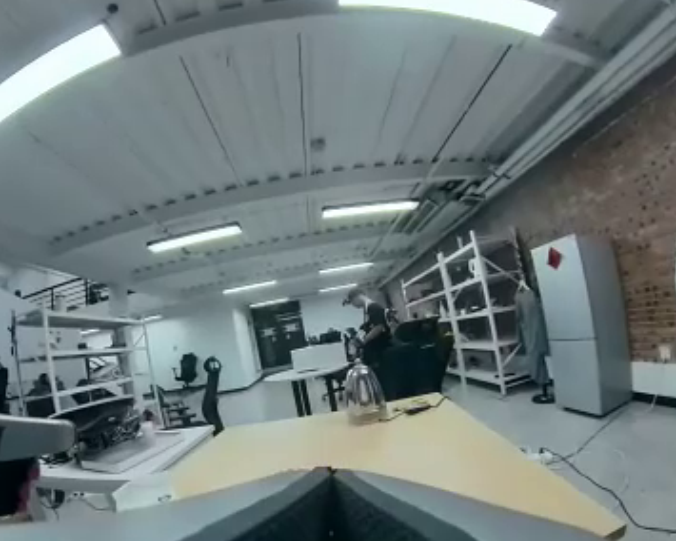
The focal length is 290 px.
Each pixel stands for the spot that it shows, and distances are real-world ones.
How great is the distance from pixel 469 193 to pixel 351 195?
1533mm

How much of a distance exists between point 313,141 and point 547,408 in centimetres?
336.9

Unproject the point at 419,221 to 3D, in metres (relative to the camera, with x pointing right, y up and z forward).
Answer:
(1.297, 0.795, 4.574)

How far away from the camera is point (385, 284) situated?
5706 millimetres

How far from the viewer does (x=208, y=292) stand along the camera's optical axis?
4.918 m

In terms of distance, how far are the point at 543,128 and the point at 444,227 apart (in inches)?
107.43

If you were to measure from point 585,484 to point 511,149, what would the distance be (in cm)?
349.7

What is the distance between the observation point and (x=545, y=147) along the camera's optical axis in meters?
2.461

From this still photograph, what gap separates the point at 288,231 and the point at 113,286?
3060 mm

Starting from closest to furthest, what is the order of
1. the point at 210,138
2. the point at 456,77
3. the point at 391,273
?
the point at 456,77
the point at 210,138
the point at 391,273

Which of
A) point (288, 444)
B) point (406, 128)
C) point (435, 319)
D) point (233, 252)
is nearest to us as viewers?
point (288, 444)

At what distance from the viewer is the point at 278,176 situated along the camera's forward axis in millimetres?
3131

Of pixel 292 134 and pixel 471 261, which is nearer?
pixel 292 134

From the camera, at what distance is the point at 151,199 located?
9.349 feet

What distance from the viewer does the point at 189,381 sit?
4665 mm

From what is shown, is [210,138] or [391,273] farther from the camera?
[391,273]

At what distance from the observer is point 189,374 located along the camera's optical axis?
4.689 metres

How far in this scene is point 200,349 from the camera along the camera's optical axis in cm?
494.1

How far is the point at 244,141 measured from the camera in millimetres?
2475

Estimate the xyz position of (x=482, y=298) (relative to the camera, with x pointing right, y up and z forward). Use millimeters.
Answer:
(2091, -346, 3910)

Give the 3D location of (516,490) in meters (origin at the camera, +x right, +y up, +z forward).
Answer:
(0.326, -0.375, 0.368)

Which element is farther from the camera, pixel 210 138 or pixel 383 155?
pixel 383 155

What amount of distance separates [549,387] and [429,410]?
259.1 cm
